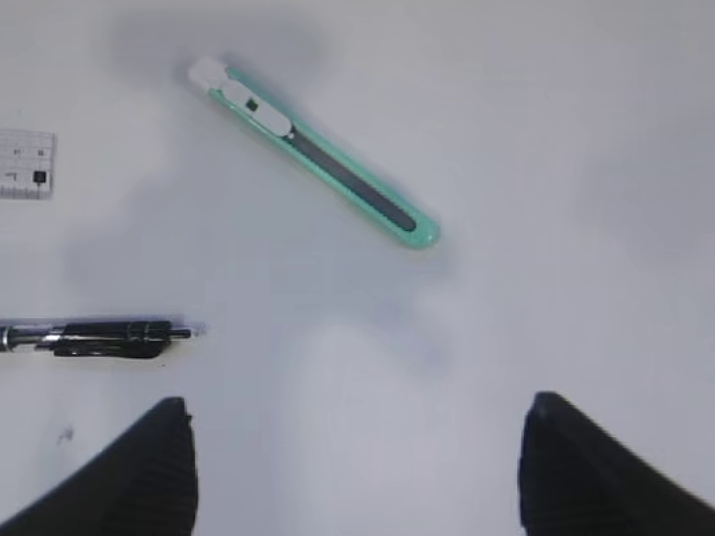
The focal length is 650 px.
what's the forward distance to the pen from the fingertips along the gripper's pointing direction
(Unit: mm) Answer in JSON.

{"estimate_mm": 145}

What is the lateral distance, with direction, from the gripper tips to the green knife (mm)? Answer in JSON. Count right as positive.

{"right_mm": -14}

How far does the pen sit to either side of the jaws (mm)? Answer in JSON. Use signs: + is right.

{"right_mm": -119}

Along the viewing direction, how far away is the green knife (mm)? Answer in JSON.

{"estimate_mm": 284}

